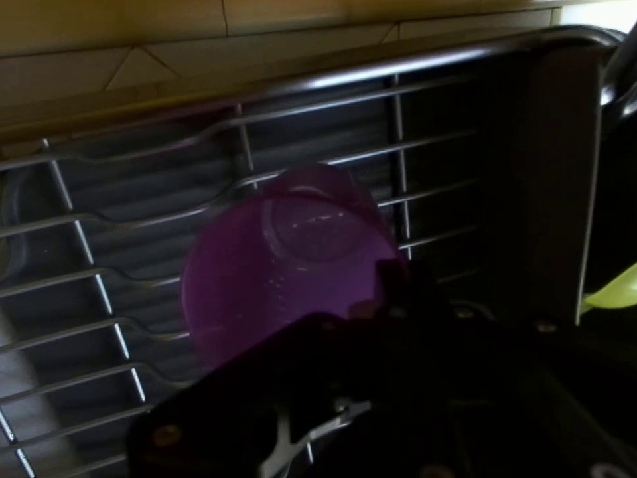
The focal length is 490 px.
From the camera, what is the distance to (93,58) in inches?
10.07

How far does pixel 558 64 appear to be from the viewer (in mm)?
192

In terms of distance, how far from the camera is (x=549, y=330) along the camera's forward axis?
11.8 centimetres

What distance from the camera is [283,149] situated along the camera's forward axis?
261 millimetres

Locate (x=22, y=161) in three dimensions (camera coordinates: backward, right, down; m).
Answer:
(-0.225, -0.138, -0.036)

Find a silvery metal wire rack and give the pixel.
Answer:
(95, 273)

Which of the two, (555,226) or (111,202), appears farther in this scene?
(111,202)

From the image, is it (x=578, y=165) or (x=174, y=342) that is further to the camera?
(x=174, y=342)

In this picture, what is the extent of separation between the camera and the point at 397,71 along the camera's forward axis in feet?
0.59

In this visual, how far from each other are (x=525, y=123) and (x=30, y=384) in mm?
295

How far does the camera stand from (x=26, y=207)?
0.24 metres

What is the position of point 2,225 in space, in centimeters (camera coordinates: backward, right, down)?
(-24.7, -16.2, -0.7)

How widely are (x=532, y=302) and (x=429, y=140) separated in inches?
4.08

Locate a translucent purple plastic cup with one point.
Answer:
[286,285]

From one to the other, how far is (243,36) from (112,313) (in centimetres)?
16.9

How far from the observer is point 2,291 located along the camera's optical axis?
0.807 ft

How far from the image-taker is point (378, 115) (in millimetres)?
268

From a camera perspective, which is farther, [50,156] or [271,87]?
[50,156]

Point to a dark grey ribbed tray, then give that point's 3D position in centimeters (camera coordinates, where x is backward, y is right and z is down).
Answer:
(146, 189), at (-25.0, -8.9, -2.6)

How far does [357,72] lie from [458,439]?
13.4 cm
